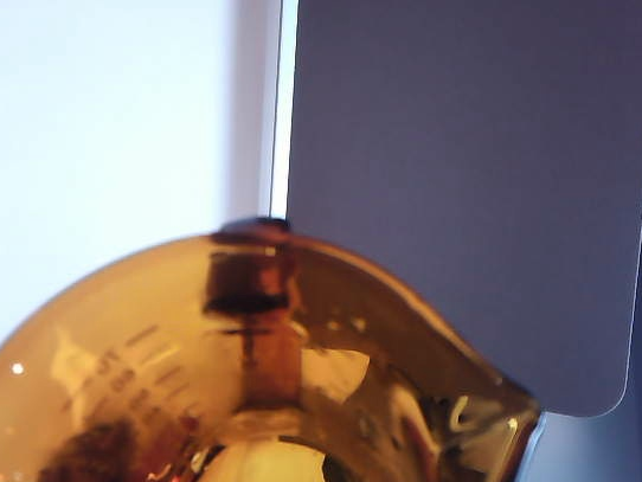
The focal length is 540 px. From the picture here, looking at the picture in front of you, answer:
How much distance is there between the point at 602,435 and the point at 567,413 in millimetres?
3037

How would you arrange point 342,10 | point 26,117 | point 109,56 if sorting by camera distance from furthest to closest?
point 342,10 > point 109,56 > point 26,117

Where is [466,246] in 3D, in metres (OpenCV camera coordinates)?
(0.131, 0.005, 0.486)

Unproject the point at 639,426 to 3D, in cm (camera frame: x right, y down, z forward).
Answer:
(174.7, 102.2, 297.1)

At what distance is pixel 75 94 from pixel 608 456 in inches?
136.27

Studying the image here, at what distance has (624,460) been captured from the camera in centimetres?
297.6

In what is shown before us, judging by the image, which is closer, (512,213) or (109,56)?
(109,56)

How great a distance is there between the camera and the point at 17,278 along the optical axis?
0.264 metres

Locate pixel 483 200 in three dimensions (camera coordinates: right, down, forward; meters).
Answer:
(0.144, -0.036, 0.478)

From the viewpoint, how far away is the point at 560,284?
465 mm

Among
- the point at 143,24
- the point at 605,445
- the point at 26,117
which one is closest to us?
the point at 26,117

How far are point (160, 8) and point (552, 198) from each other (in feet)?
1.120

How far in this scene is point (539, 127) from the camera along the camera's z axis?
461 mm

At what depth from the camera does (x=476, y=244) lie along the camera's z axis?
1.583 feet

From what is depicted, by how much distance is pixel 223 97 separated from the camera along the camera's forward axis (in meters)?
0.449

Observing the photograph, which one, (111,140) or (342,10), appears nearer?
(111,140)

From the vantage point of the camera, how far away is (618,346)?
18.00 inches

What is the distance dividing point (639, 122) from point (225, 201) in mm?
348

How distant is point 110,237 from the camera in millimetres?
328

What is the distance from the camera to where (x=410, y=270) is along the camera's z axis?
50.2cm

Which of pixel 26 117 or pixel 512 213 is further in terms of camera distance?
pixel 512 213

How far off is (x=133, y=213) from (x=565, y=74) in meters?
0.363

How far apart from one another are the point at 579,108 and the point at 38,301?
0.425 m
